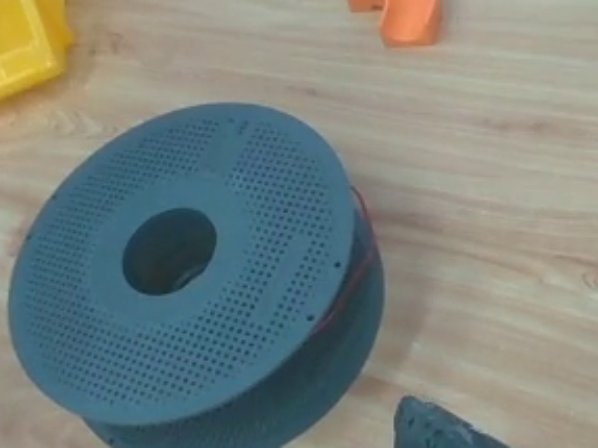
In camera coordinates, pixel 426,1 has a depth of 585 mm.
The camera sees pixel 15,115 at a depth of 687 mm.
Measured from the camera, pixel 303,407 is 457 mm away.
